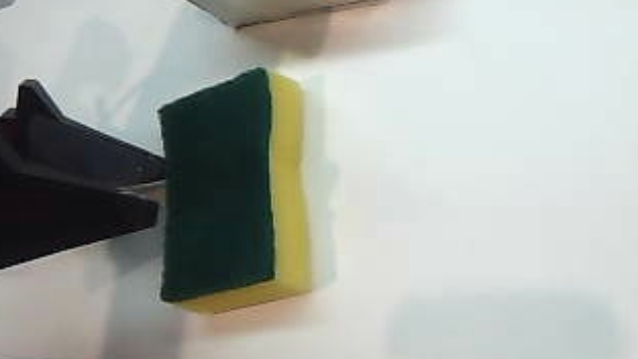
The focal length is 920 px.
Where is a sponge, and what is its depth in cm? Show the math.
Position in the image: (235, 217)
Edge pixels: (227, 82), (237, 306)
Span in pixels = √((237 − 227)² + (306 − 82)²) = 224 px
Actual span ≈ 10.6 cm
Depth = focal length × actual span / span in pixels = 920 × 10.6 / 224 = 43.5 cm
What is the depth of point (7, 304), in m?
0.57
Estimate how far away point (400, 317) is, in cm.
39.7
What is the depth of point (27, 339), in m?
0.55
